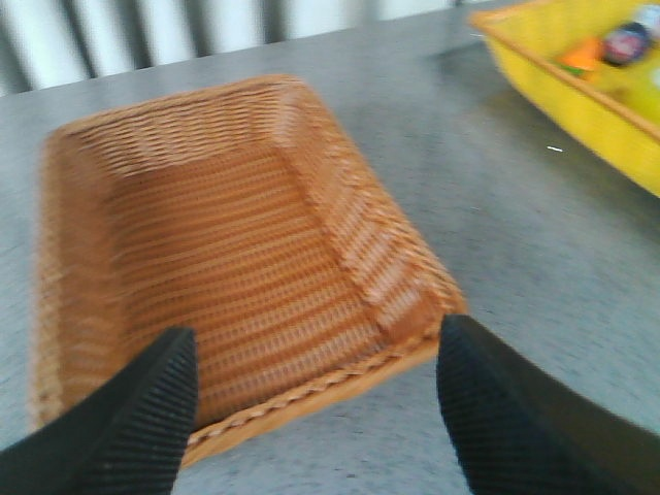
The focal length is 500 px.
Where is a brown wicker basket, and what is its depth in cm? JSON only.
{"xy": [221, 211], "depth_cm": 44.2}
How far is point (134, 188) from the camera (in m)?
0.468
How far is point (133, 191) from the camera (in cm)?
46.5
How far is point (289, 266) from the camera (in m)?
0.396
